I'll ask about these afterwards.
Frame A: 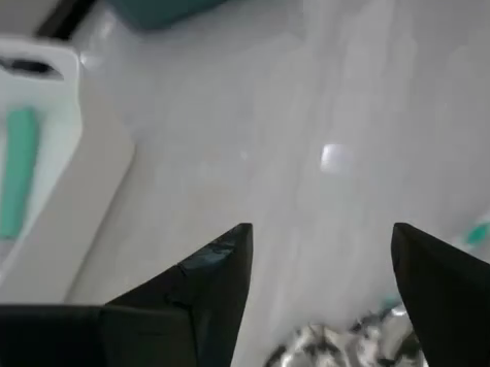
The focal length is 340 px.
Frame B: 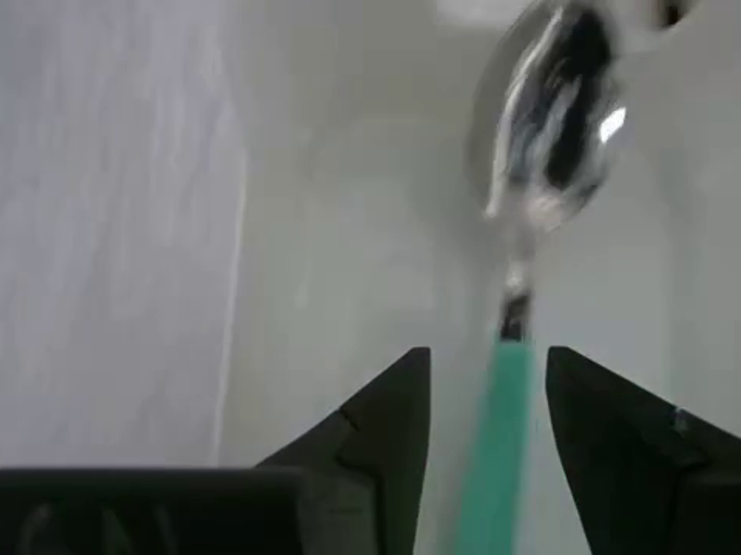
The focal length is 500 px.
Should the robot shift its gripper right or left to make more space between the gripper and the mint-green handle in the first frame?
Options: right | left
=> right
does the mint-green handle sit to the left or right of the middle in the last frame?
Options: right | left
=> right
